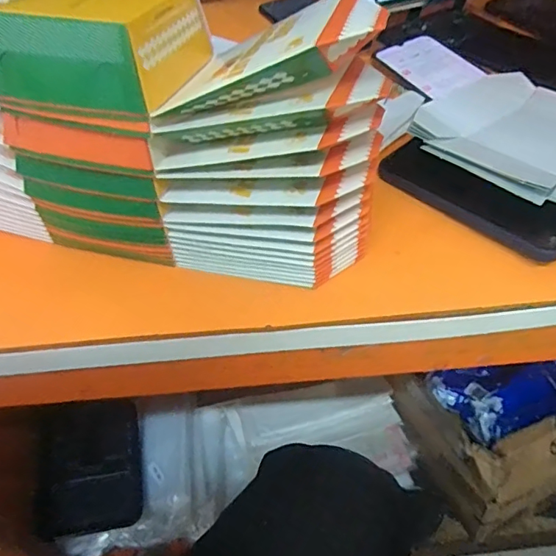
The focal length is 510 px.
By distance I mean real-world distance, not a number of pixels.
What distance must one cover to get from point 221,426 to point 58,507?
11.62 inches

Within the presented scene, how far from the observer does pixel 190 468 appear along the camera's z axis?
0.88 metres

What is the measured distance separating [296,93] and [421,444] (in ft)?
2.48

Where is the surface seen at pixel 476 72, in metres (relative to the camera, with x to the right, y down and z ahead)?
(0.197, -0.204, 0.516)

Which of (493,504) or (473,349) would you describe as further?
(493,504)

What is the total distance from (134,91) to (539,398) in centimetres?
75.1

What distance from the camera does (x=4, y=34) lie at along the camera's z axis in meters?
0.29

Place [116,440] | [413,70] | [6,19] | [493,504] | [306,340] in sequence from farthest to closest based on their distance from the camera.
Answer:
[116,440]
[493,504]
[413,70]
[306,340]
[6,19]

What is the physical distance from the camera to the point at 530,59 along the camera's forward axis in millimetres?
573

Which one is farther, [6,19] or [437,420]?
[437,420]

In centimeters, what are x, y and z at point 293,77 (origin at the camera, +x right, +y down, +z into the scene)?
(0.8, -11.0, 28.4)

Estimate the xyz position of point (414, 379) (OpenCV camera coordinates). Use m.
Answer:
(0.244, 0.185, 0.912)

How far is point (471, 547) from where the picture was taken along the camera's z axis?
2.796ft

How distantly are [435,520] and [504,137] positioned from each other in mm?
690

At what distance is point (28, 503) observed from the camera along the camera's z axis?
762 mm

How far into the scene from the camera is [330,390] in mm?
954

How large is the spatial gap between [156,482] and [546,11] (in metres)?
0.88

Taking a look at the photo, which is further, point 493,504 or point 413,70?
point 493,504

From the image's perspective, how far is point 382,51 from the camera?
1.886 ft

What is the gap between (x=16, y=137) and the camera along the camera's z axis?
0.33 m

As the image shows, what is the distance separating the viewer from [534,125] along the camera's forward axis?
0.46 m

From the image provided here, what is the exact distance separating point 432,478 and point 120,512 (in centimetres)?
53.8

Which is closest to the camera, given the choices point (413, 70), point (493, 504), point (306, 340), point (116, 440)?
point (306, 340)
